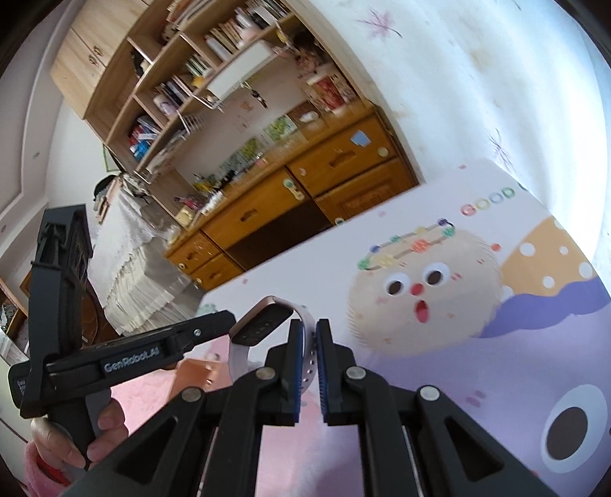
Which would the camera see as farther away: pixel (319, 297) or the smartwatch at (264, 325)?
Pixel (319, 297).
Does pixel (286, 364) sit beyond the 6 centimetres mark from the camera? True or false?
True.
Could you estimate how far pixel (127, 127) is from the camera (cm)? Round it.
Approx. 101 centimetres.
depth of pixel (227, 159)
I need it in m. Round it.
Approx. 1.32 metres.
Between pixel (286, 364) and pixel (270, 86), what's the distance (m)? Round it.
Approx. 1.29 metres.
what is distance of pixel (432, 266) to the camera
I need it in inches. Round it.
Approx. 9 inches.
